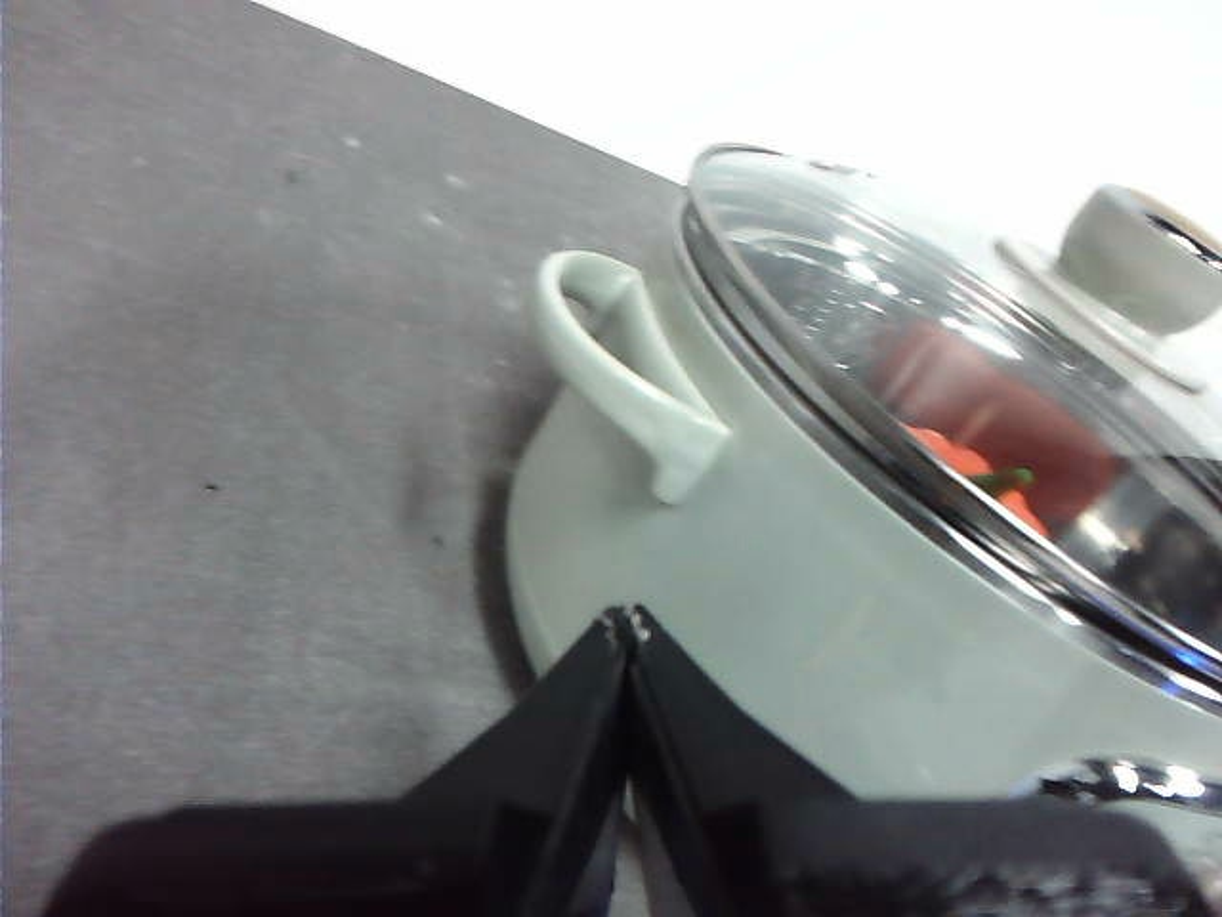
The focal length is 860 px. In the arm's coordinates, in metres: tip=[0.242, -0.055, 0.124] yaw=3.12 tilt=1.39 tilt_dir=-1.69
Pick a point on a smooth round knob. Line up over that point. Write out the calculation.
Smooth round knob: pixel (1142, 260)
Going straight down, the gripper lands: below the image
Offset right in the image ≈ 0.110 m
Offset up in the image ≈ 0.115 m
Image right, in the arm's axes = (cos(yaw), sin(yaw)) = (cos(3.12), sin(3.12)) = (-1.000, 0.022)
Image up, in the arm's axes = (-sin(yaw), cos(yaw)) = (-0.022, -1.000)
Move = offset right * image right + offset up * image up = 0.110 * (-1.000, 0.022) + 0.115 * (-0.022, -1.000) = (-0.113, -0.113) m
New position = tip + move = (0.242, -0.055) + (-0.113, -0.113) = (0.129, -0.168) m
Distance to move = sqrt((-0.113)^2 + (-0.113)^2) = 0.160 m
Already lined up (within 0.02 m)? 0.160 >= 0.02, so no
